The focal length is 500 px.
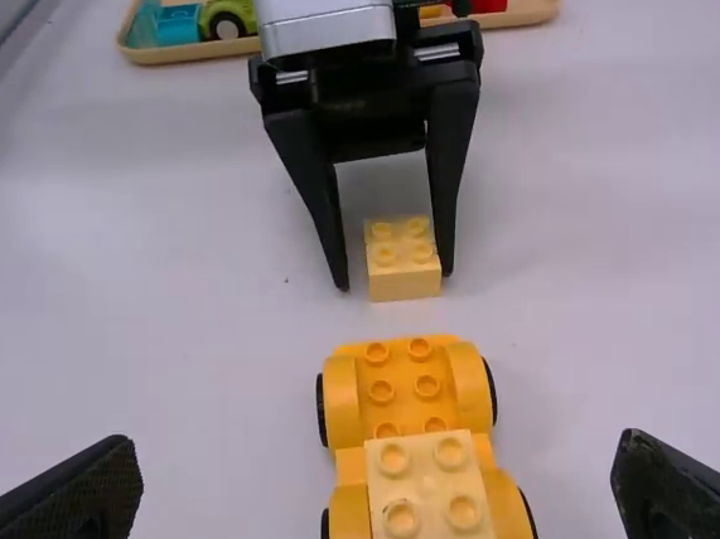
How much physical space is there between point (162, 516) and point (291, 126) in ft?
0.502

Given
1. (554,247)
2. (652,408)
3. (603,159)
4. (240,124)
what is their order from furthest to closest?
(240,124), (603,159), (554,247), (652,408)

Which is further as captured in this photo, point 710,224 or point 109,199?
point 109,199

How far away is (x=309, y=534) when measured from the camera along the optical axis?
16.3cm

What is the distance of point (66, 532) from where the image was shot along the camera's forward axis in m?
0.074

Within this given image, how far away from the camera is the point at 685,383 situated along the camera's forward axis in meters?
0.190

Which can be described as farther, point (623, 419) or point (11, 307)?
point (11, 307)

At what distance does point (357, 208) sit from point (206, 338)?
108 millimetres

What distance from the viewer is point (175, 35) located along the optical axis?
394 millimetres

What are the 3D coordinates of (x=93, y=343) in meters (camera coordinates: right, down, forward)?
(-0.119, 0.033, 0.222)

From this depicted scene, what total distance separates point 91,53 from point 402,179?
32.6 centimetres

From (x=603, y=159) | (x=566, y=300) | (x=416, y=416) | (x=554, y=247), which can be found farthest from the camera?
(x=603, y=159)

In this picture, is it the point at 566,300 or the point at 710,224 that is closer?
the point at 566,300

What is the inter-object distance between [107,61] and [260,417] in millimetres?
370

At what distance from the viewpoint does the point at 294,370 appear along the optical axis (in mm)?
206

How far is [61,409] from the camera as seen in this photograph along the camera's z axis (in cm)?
20.1

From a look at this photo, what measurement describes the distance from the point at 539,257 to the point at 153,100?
0.982ft

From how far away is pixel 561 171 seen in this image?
0.285 meters

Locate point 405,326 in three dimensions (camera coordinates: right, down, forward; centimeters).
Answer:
(2.0, 2.5, 21.8)

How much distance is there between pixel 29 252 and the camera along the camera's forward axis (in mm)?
266

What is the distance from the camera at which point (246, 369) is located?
0.208m

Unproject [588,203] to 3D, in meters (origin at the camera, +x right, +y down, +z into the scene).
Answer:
(0.124, -0.036, 0.266)

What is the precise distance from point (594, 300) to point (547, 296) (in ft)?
0.068
